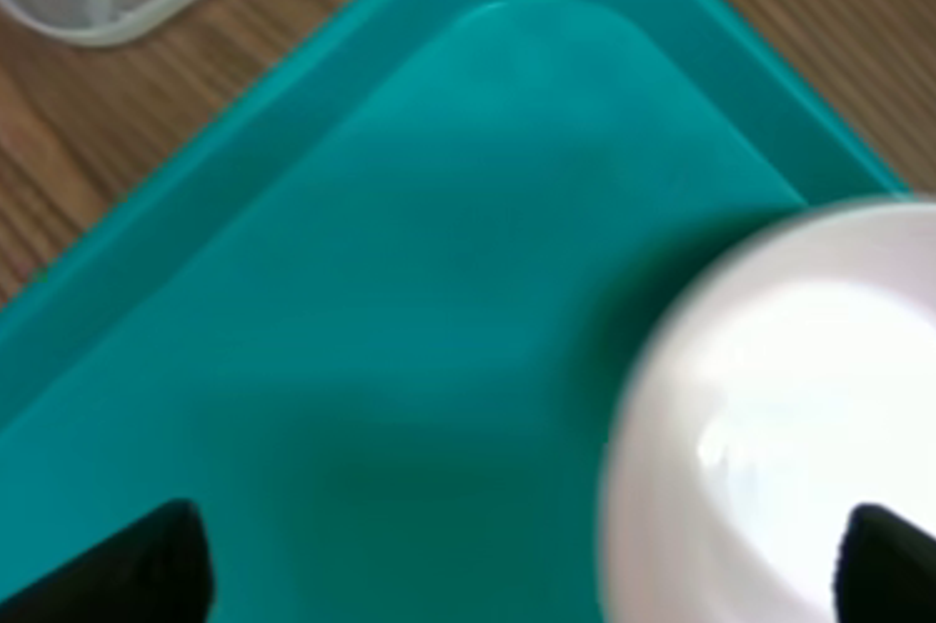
Depth to the teal tray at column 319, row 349, please.
Approximately 7.5 inches.
Give me the side offset to the teal tray, measured from the fingertips.
Left by 1.9 inches.
